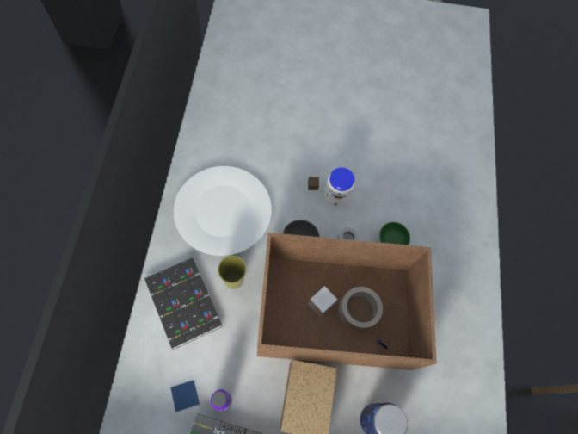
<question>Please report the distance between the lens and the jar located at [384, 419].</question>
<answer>0.96 meters</answer>
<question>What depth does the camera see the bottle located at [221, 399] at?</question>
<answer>0.97 meters</answer>
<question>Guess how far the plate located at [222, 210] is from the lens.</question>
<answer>1.27 meters</answer>
